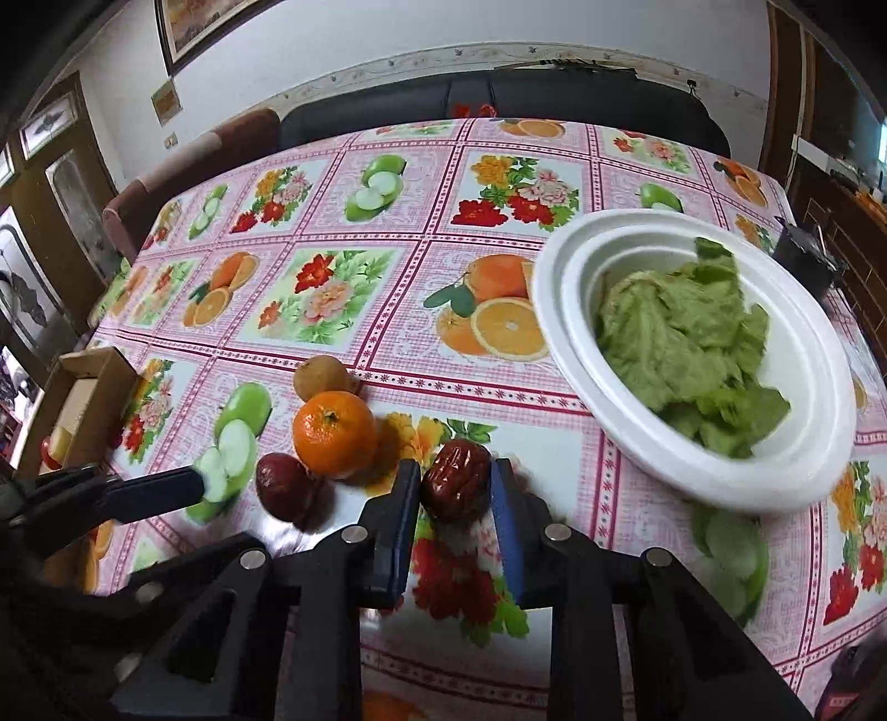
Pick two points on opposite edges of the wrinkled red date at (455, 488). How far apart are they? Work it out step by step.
Real size ≈ 3.2 cm
Edge pixels: (450, 524), (463, 438)
Size in pixels = √((463 - 450)² + (524 - 438)²) = 87 px
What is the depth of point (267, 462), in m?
0.120
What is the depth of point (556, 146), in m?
0.245
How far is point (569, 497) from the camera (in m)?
0.122
